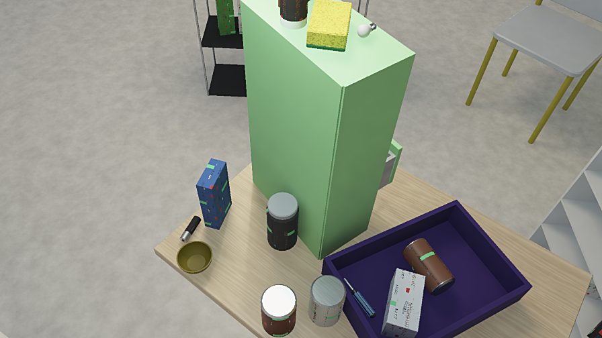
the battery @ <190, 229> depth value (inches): 44.4
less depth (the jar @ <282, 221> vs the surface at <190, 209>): jar @ <282, 221>
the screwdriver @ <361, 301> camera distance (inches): 40.5
